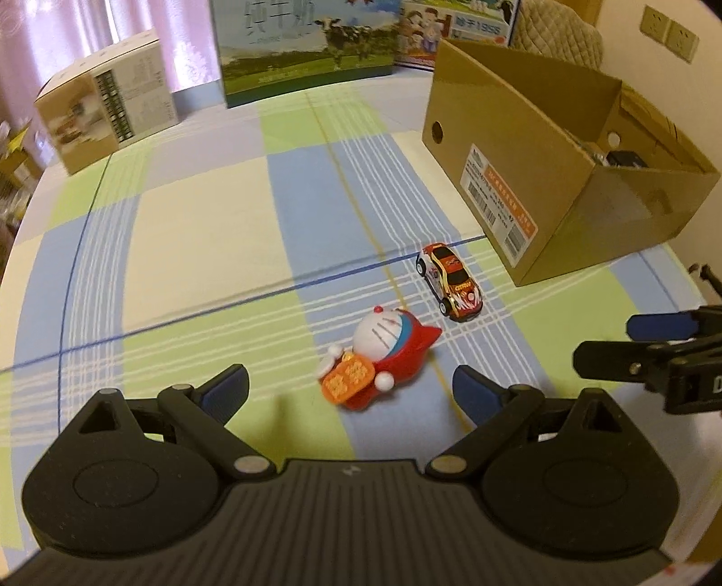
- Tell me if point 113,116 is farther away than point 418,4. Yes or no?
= No.
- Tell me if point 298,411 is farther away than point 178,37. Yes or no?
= No.
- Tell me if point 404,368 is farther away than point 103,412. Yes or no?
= Yes.
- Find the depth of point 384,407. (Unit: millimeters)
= 198
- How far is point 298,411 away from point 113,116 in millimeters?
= 414
